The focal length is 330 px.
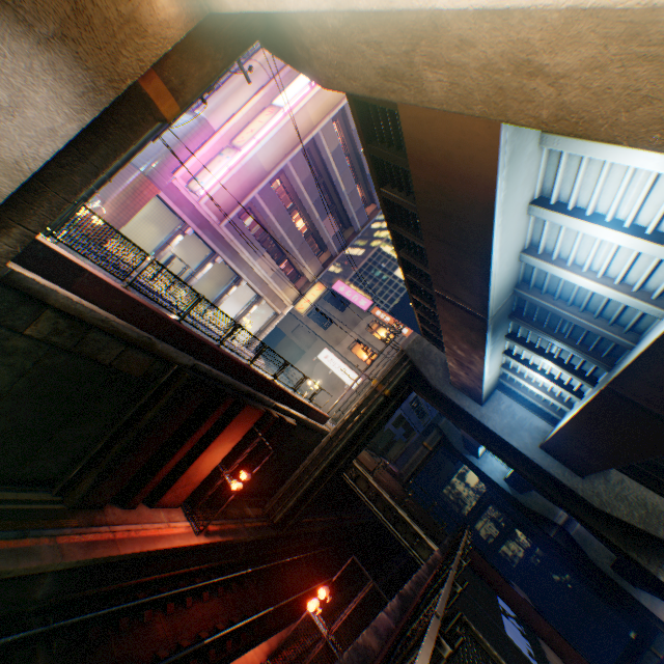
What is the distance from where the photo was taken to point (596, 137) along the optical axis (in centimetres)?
349

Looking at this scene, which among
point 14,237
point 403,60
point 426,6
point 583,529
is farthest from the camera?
point 583,529

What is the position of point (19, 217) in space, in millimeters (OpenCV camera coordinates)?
(-5267, -1930, 5590)

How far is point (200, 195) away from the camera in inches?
720

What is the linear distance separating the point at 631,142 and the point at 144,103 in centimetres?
714

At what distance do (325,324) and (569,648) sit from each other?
32709 millimetres

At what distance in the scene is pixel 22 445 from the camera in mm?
10039

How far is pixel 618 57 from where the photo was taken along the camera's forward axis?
9.45ft

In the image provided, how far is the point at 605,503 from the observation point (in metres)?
15.4

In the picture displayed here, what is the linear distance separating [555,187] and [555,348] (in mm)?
7098

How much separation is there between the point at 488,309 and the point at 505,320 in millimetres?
2675

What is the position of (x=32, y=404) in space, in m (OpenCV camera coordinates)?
(-8.66, 2.09, 9.60)

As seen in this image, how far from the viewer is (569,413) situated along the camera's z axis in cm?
1334

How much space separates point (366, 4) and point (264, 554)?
24.0 meters

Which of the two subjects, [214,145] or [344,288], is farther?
[344,288]

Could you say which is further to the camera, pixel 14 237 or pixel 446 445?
pixel 446 445

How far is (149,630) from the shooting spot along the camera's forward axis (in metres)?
11.4

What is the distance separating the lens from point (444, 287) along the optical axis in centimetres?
1076

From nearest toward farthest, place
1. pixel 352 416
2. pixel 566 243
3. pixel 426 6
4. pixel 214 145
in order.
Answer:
pixel 426 6, pixel 566 243, pixel 214 145, pixel 352 416

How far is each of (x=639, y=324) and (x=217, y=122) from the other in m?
20.9

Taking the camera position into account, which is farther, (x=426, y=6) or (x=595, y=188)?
(x=595, y=188)

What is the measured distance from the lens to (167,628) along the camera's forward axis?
11883 mm

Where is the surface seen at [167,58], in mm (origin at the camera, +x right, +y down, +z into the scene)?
(-2835, -4712, 5723)
